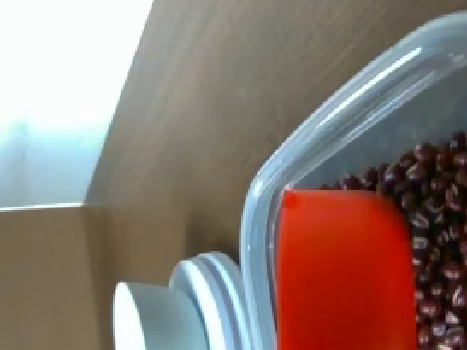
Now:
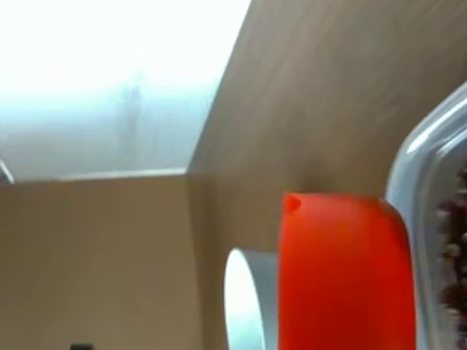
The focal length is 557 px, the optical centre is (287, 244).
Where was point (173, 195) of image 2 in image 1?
[68, 228]
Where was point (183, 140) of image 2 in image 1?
[76, 175]
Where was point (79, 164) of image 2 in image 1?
out of view
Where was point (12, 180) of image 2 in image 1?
out of view
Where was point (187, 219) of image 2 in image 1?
[83, 253]
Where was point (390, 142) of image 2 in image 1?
hidden
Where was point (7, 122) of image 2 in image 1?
out of view
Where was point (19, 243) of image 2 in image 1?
out of view
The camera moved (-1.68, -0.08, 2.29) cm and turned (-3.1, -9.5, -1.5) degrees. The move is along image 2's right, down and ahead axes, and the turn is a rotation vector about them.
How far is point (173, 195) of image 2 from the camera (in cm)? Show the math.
In image 1: (68, 228)
Lens distortion: small
With the camera's turn undone = (68, 228) rotated by (3.1, 9.5, 1.5) degrees = (169, 195)
Parallax in x = 169 - 173 = -4 px, too small to triangulate
Depth by eye ≈ 122.0 cm
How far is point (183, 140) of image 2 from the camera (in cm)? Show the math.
In image 1: (76, 175)
Lens distortion: small
With the camera's turn undone = (76, 175) rotated by (3.1, 9.5, 1.5) degrees = (177, 144)
Parallax in x = 177 - 183 = -6 px, too small to triangulate
Depth by eye ≈ 104.3 cm
